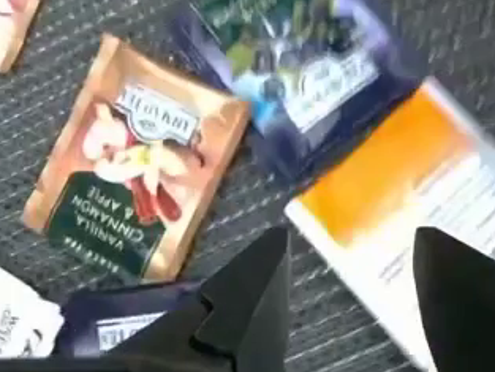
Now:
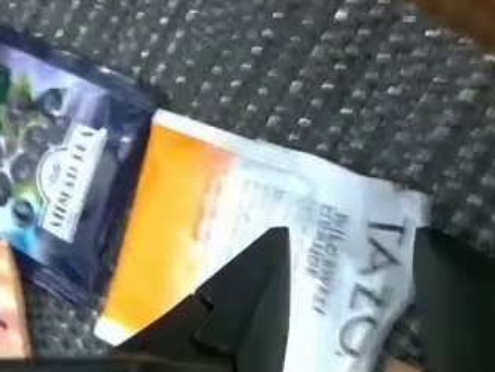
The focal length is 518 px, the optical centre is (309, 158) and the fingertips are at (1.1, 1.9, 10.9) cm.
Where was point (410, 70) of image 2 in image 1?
out of view
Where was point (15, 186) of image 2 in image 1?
[278, 65]
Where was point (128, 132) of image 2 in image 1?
[398, 80]
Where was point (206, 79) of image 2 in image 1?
[473, 82]
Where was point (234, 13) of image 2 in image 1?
out of view
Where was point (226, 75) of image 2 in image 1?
[488, 91]
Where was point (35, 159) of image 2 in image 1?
[308, 56]
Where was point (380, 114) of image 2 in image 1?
out of view
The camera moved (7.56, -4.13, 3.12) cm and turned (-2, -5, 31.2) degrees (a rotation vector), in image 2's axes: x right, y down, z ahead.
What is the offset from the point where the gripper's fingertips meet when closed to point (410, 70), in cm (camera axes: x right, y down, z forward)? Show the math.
Same point in image 1: out of view, so can't triangulate
Estimated depth: about 12.0 cm
Right of the camera = (x - centre x) * depth / focal length = (410 - 309) * 12.0 / 518 = 2.3 cm
Down from the camera = (y - centre y) * depth / focal length = (70 - 158) * 12.0 / 518 = -2.0 cm
From the fingertips = (right, down, depth) - fingertips = (2.3, -2.0, 12.0) - (1.1, 1.9, 10.9) = (1.2, -3.9, 1.1) cm
If I closed now, would that point be between the fingertips? no
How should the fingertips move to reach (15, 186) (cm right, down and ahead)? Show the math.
Same point in image 1: (278, 65)
Lens distortion: small
Without the rotation = (278, 65) rotated by (2, 5, -31.2) degrees = (272, 65)
Disparity in x = 272 - 15 = 257 px
Pixels from centre = 272 - 309 = -37 px
Depth = (focal length * move right - pixels from centre * move ahead) / disparity = (518 * 7.56 - (-37) * 3.12) / 257 = (3916.08 - (-115.44)) / 257 = 4031.52 / 257 = 15.7 cm
Right of the camera = (x - centre x) * depth / focal length = (15 - 309) * 15.7 / 518 = -8.9 cm
Down from the camera = (y - centre y) * depth / focal length = (186 - 158) * 15.7 / 518 = 0.8 cm
From the fingertips = (right, down, depth) - fingertips = (-8.9, 0.8, 15.7) - (1.1, 1.9, 10.9) = (-10.0, -1.1, 4.8) cm
If I closed now, would that point be between the fingertips? no
